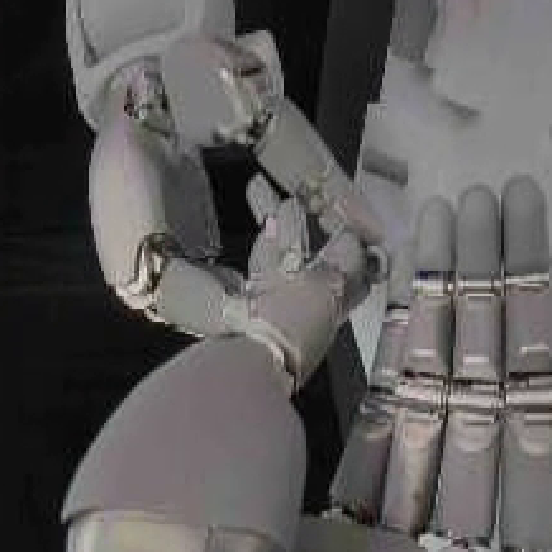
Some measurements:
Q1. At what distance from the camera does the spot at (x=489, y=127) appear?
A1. Roughly 17.7cm

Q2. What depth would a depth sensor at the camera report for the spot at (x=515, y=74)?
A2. Roughly 15.4cm

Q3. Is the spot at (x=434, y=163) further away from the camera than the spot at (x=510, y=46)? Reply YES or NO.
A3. YES

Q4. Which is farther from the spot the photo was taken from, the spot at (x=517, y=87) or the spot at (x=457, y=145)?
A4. The spot at (x=457, y=145)

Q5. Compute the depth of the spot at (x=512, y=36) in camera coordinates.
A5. Roughly 15.4cm

